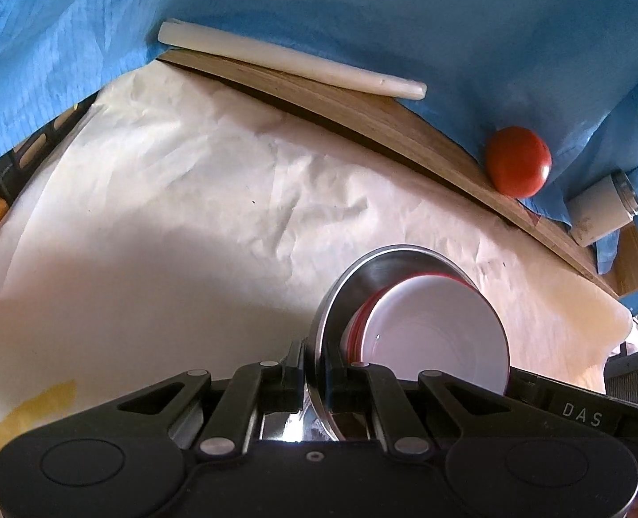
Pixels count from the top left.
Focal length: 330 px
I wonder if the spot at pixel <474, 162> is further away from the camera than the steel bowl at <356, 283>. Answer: yes
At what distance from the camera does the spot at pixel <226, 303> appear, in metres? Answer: It's 0.209 m away.
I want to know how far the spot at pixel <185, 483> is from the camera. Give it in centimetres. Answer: Roughly 4.5 cm from the viewpoint.
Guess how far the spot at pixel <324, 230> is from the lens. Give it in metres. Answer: I'd estimate 0.266 m.
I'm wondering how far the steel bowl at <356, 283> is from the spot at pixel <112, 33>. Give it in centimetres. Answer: 22.8 cm
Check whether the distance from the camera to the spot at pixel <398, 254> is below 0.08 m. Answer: no
